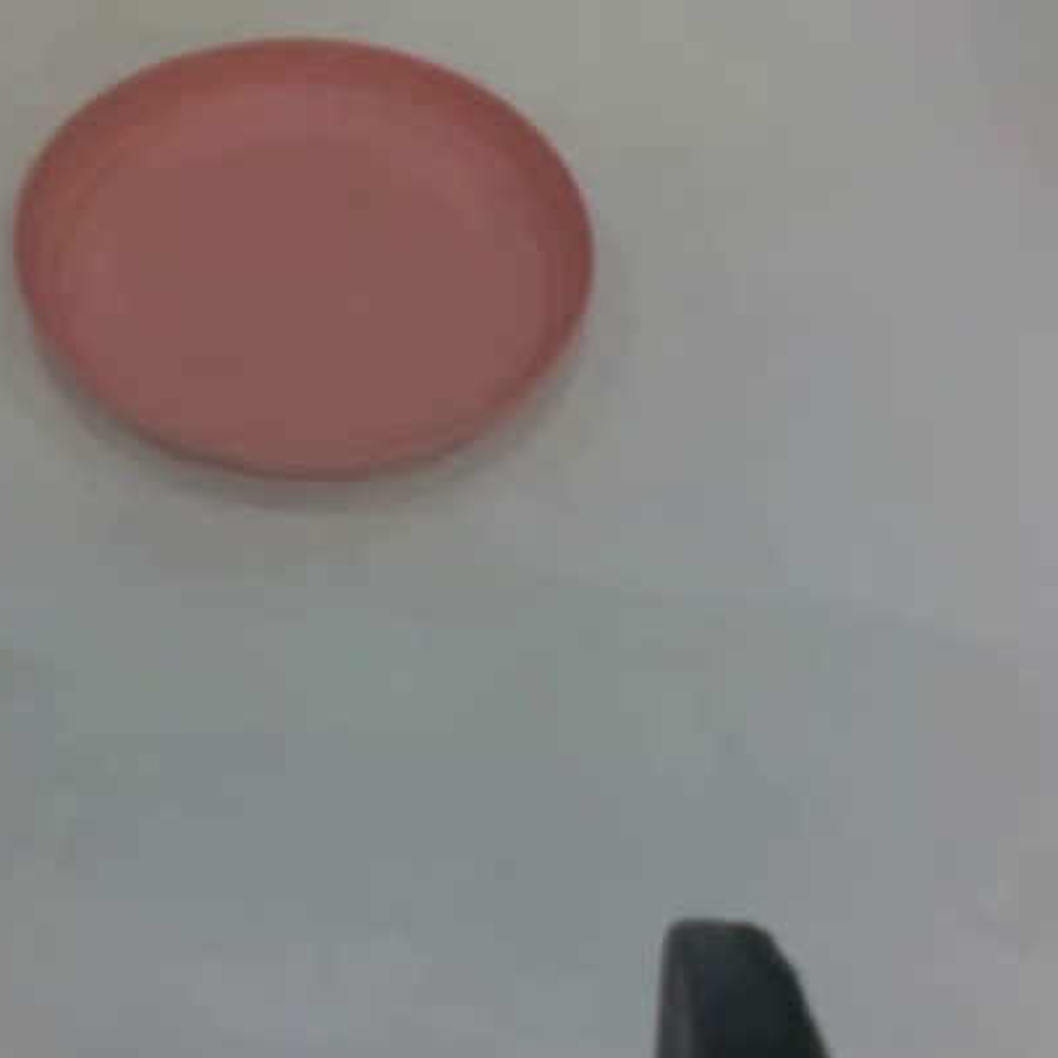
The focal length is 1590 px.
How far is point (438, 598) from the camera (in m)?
0.509
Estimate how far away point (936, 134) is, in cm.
62.8
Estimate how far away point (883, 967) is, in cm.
45.0
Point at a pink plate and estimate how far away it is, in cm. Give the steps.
Position in the image: (305, 255)
Opposite edges: (17, 257), (590, 257)
Size in pixels = 590 − 17 = 573 px
True size ≈ 20.3 cm
Depth = focal length × true size ÷ size in pixels = 1590 × 20.3 ÷ 573 = 56.3 cm
